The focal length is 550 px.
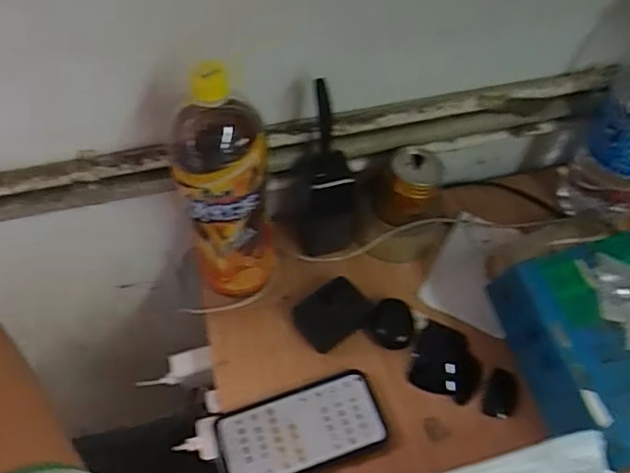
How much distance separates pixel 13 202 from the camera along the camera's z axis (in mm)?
559

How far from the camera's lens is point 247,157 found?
1.549 feet

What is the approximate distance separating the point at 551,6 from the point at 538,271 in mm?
264

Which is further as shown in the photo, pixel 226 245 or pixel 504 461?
pixel 226 245

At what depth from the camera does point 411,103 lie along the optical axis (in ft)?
2.023

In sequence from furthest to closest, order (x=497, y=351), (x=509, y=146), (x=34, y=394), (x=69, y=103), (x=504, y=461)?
(x=509, y=146)
(x=497, y=351)
(x=69, y=103)
(x=504, y=461)
(x=34, y=394)

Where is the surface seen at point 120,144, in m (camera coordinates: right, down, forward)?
(-0.202, -0.095, 0.576)

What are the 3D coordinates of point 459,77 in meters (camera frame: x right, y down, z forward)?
(0.164, -0.181, 0.630)

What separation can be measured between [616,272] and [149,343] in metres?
0.676

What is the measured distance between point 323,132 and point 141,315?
435 millimetres

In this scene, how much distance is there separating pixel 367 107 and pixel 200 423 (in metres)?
0.413

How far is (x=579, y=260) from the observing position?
0.534 metres

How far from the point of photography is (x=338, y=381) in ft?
1.893

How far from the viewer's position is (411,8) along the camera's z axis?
485 millimetres

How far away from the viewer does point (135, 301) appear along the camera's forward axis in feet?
2.675

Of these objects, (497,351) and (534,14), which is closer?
(534,14)

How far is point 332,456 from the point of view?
21.05 inches

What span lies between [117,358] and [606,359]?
2.331 feet

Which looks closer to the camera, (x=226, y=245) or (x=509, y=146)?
(x=226, y=245)

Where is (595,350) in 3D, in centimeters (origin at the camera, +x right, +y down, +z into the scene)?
(25.0, 10.2, 49.4)

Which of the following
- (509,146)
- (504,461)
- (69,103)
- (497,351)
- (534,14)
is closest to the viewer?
(504,461)

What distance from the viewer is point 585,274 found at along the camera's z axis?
0.527 meters
